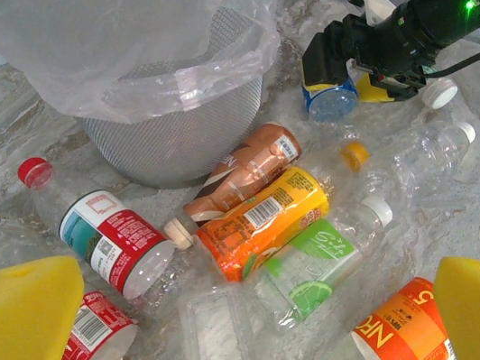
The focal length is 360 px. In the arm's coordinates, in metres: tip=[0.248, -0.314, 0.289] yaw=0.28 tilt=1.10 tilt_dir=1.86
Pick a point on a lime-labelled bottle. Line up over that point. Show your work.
Lime-labelled bottle: at (320, 256)
Spot straight below the gripper: below the picture
Offset right in the picture: about 0.050 m
Offset up in the picture: about 0.080 m
Picture right, in the arm's axes = (cos(yaw), sin(yaw)) = (cos(0.28), sin(0.28)) = (0.961, 0.276)
Picture up, in the arm's axes = (-sin(yaw), cos(yaw)) = (-0.276, 0.961)
Move = offset right * picture right + offset up * picture up = 0.050 * (0.961, 0.276) + 0.080 * (-0.276, 0.961) = (0.026, 0.091) m
Goal = tip + move = (0.248, -0.314) + (0.026, 0.091) = (0.274, -0.223) m
Length of the move = sqrt(0.026^2 + 0.091^2) = 0.095 m
Already lined up (within 0.02 m)? 0.095 >= 0.02, so no
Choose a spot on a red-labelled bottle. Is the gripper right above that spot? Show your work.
Red-labelled bottle: at (108, 238)
Spot straight below the gripper: below the picture
Offset right in the picture: about -0.137 m
Offset up in the picture: about 0.096 m
Picture right, in the arm's axes = (cos(yaw), sin(yaw)) = (cos(0.28), sin(0.28)) = (0.961, 0.276)
Picture up, in the arm's axes = (-sin(yaw), cos(yaw)) = (-0.276, 0.961)
Move = offset right * picture right + offset up * picture up = -0.137 * (0.961, 0.276) + 0.096 * (-0.276, 0.961) = (-0.158, 0.054) m
Goal = tip + move = (0.248, -0.314) + (-0.158, 0.054) = (0.090, -0.260) m
Length of the move = sqrt((-0.158)^2 + 0.054^2) = 0.167 m
Lined up (within 0.02 m)? 0.167 >= 0.02, so no
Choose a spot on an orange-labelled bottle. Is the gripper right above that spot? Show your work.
Orange-labelled bottle: at (262, 216)
Spot straight below the gripper: below the picture
Offset right in the picture: about 0.000 m
Offset up in the picture: about 0.117 m
Picture right, in the arm's axes = (cos(yaw), sin(yaw)) = (cos(0.28), sin(0.28)) = (0.961, 0.276)
Picture up, in the arm's axes = (-sin(yaw), cos(yaw)) = (-0.276, 0.961)
Move = offset right * picture right + offset up * picture up = 0.000 * (0.961, 0.276) + 0.117 * (-0.276, 0.961) = (-0.032, 0.112) m
Goal = tip + move = (0.248, -0.314) + (-0.032, 0.112) = (0.216, -0.202) m
Length of the move = sqrt((-0.032)^2 + 0.112^2) = 0.116 m
Lined up (within 0.02 m)? 0.116 >= 0.02, so no
